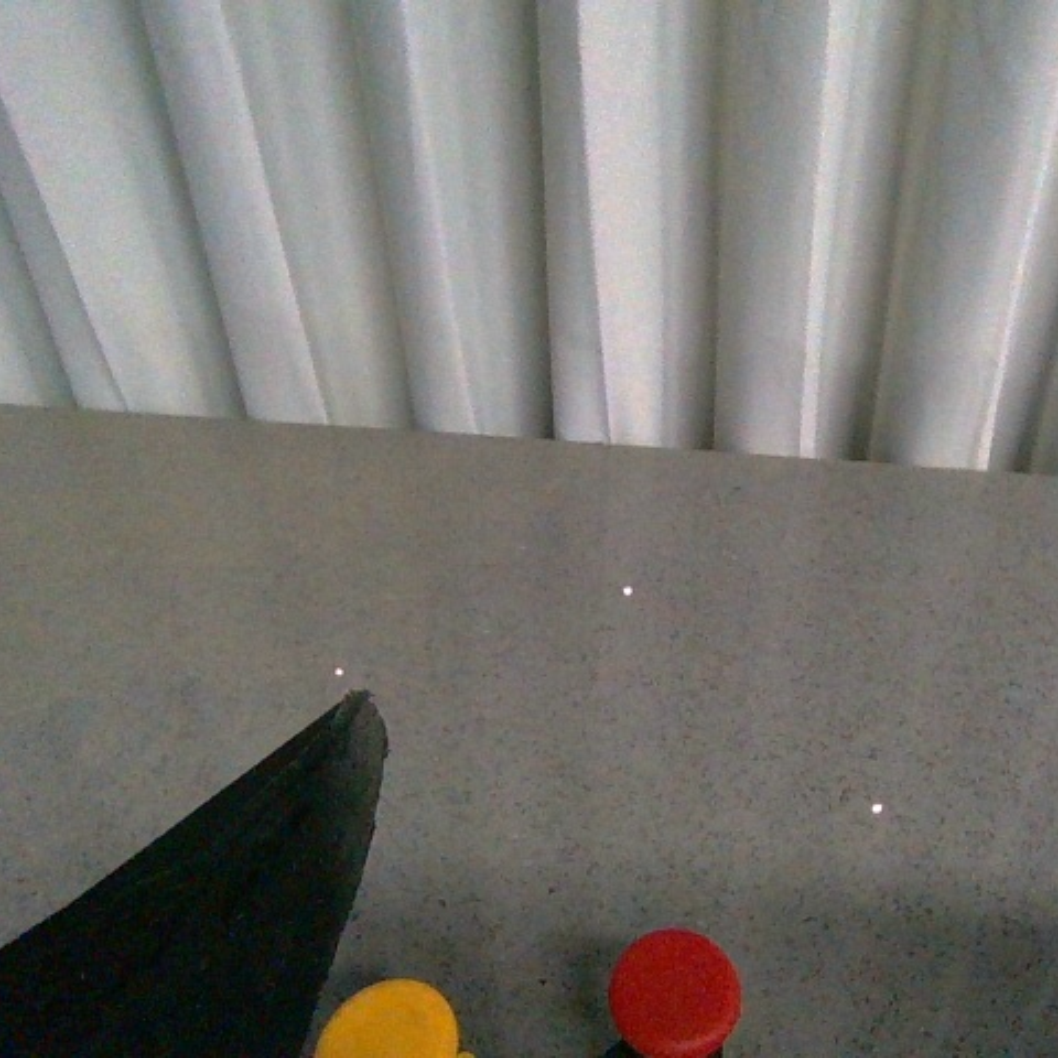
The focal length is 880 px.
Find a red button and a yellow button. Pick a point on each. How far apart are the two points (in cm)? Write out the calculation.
Red button: at (675, 990), depth ~ 24.4 cm
Yellow button: at (395, 1019), depth ~ 23.7 cm
Difference in the image plane ~ 7.6 cm
Depth difference = 24.4 - 23.7 = 0.7 cm
Total distance = sqrt(difference in the image plane**2 + depth difference**2) = sqrt(7.6**2 + 0.7**2) = 7.6 cm
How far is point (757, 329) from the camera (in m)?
0.645
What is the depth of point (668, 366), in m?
0.686
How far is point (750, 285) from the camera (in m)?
0.630
